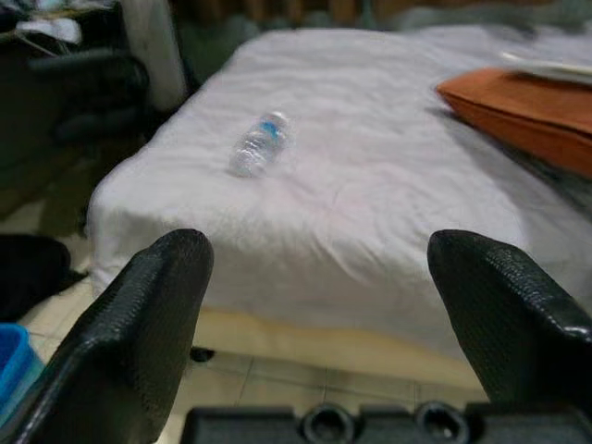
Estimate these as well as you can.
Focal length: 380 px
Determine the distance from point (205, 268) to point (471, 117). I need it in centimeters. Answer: Straight line: 66.8 centimeters.
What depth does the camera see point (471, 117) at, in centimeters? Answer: I'd say 64.9 centimeters.
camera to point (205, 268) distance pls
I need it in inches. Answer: Somewhere near 3.9 inches.
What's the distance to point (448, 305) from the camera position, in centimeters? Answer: 9.3 centimeters or so.
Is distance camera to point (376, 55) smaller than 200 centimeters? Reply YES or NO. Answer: YES
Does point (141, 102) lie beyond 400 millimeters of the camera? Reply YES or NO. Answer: YES
